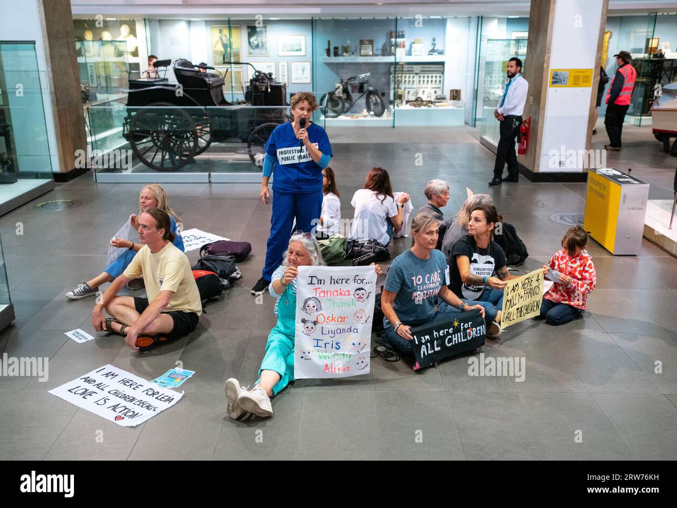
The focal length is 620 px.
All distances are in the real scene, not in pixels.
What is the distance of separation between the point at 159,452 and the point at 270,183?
7555 millimetres

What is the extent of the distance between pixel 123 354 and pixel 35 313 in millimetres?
1349

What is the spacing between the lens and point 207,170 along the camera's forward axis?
1098cm

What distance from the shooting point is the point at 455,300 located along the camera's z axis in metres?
5.00

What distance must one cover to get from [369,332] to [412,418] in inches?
28.7

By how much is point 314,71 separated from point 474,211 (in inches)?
531

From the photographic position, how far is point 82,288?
607 centimetres

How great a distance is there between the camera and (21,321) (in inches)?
220

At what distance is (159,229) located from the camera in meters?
4.90

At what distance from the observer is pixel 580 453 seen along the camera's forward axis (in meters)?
3.77

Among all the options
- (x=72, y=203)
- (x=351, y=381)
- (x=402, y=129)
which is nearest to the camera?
(x=351, y=381)

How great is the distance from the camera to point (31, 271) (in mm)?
6760

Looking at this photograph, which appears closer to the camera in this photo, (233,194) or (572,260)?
(572,260)

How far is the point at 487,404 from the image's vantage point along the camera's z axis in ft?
14.2

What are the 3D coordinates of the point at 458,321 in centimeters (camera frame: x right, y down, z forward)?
(93, 53, 481)

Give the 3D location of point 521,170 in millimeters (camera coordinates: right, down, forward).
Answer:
(3463, -1583, 11689)

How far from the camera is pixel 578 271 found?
547 centimetres

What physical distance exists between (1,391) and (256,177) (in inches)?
277

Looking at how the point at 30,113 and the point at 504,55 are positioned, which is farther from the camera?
the point at 504,55

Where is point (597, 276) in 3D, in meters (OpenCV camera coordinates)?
(2.78, 0.24, 6.64)

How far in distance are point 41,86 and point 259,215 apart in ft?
15.2

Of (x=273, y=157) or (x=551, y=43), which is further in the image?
(x=551, y=43)

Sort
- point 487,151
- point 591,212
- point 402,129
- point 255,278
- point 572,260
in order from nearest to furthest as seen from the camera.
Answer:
point 572,260
point 255,278
point 591,212
point 487,151
point 402,129
